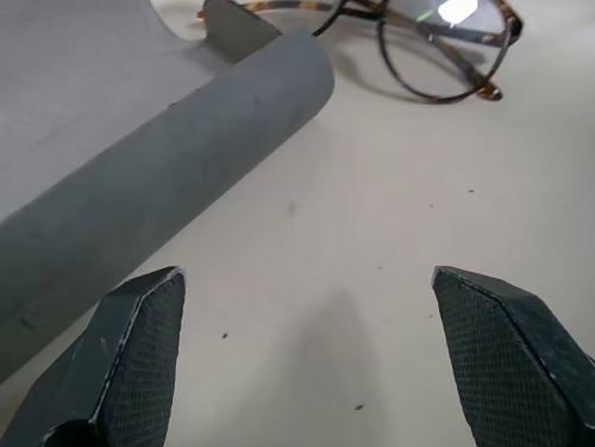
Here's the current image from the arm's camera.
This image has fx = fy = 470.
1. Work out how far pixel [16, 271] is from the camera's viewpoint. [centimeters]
I'd estimate 9.8 cm.
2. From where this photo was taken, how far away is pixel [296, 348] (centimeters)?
Its depth is about 12.1 cm.
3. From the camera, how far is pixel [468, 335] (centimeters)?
Looks like 8.9 cm.
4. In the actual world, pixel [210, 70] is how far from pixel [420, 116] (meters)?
The distance is about 0.083 m.
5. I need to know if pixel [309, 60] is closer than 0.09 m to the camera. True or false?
False.
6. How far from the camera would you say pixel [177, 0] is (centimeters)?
21.0 cm, roughly.
